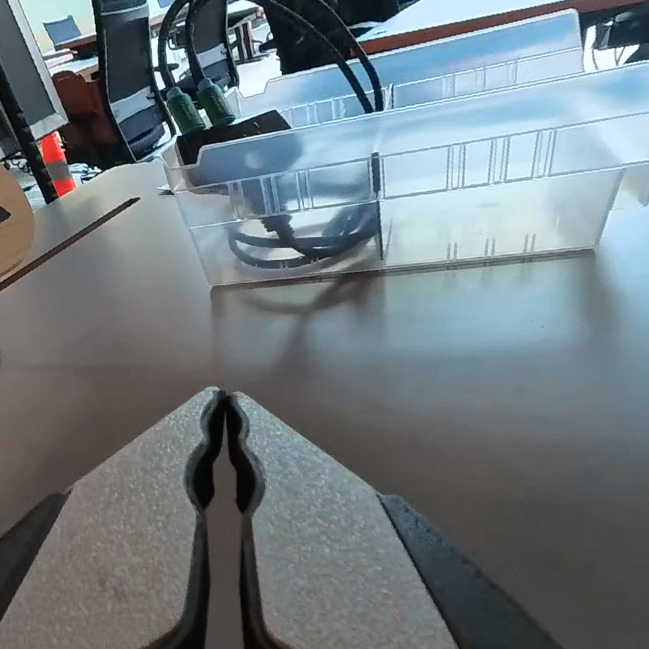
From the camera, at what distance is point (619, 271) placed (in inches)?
14.58

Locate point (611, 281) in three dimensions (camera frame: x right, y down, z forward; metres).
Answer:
(0.159, -0.016, 0.362)

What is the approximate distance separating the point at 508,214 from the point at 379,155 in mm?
90

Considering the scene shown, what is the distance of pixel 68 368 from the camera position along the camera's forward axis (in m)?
0.360

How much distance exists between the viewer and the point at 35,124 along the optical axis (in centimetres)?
91.9

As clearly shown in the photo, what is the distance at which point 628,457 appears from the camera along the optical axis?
0.238m

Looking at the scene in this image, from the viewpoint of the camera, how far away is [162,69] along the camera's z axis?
437mm

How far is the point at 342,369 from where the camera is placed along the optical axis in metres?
0.318

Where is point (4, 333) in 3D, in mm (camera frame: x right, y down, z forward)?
(-273, 8, 424)

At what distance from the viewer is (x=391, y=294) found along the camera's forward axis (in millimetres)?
387

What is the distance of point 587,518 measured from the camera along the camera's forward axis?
0.698 ft

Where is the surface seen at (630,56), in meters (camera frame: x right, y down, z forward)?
(0.885, -0.756, 2.089)

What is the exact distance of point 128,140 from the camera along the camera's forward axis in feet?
9.010
